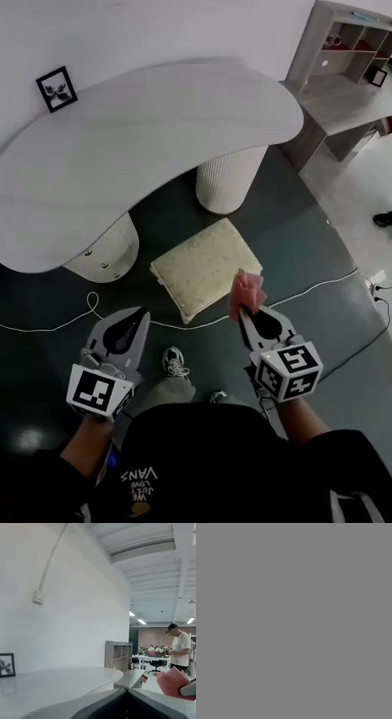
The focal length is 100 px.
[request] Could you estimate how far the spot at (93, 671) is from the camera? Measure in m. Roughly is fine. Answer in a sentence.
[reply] The spot at (93, 671) appears at a camera distance of 0.9 m.
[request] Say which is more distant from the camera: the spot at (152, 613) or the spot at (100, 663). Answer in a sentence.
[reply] As for the spot at (152, 613) and the spot at (100, 663), the farther away is the spot at (152, 613).
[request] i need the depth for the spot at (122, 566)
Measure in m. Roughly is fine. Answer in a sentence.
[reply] Along the camera's viewing axis, the spot at (122, 566) is 2.1 m out.
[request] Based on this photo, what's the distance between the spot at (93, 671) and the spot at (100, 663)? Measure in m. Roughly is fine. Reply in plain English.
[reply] Straight-line distance, the spot at (93, 671) to the spot at (100, 663): 0.5 m.
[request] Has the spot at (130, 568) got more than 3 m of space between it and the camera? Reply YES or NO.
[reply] NO
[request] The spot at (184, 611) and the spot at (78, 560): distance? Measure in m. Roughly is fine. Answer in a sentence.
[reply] Between the spot at (184, 611) and the spot at (78, 560), the distance is 4.7 m.
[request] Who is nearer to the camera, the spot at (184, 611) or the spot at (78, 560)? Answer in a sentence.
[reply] Between the spot at (78, 560) and the spot at (184, 611), the nearer to the camera turns out to be the spot at (78, 560).
